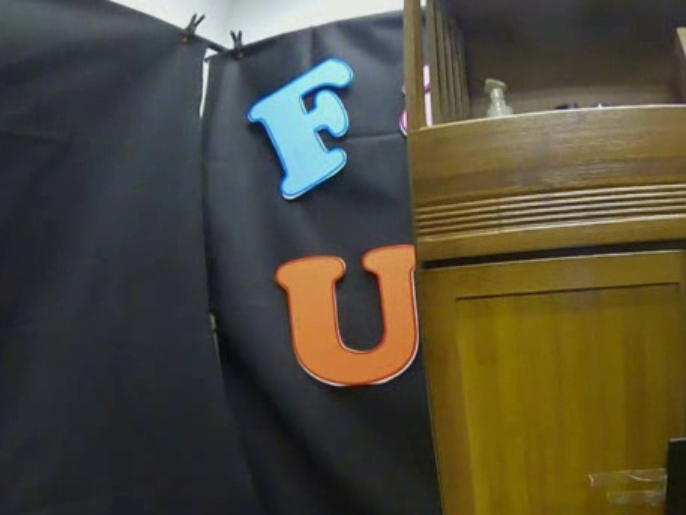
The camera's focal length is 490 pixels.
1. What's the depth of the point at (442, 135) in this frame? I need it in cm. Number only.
42.9
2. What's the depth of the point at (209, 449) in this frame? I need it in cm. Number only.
86.0
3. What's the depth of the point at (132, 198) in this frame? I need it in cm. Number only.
87.0
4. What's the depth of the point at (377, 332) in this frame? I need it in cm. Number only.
91.0
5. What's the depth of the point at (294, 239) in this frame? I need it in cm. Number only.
99.1
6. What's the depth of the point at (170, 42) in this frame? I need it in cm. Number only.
96.3
